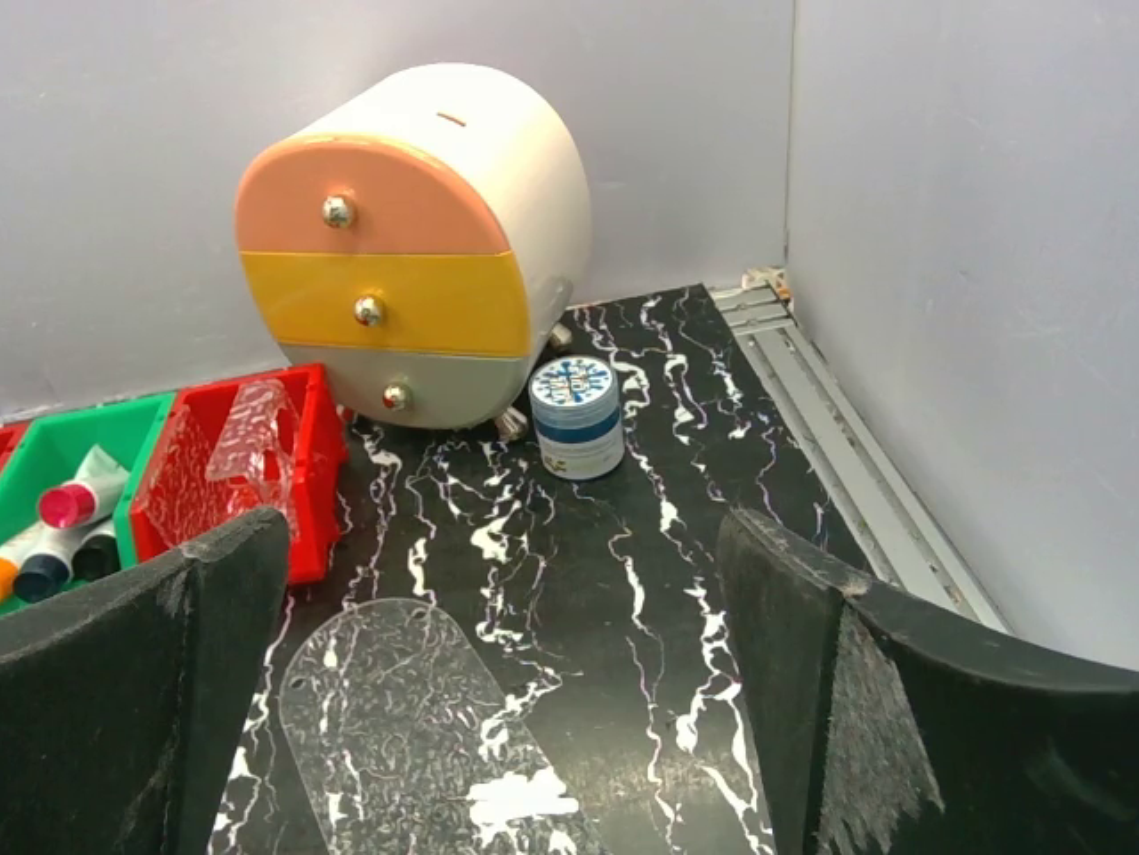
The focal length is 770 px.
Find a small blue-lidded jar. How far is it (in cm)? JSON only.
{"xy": [577, 392], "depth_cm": 54.5}
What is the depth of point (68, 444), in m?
0.61
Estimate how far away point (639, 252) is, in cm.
75.6
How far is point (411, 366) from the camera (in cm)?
58.0
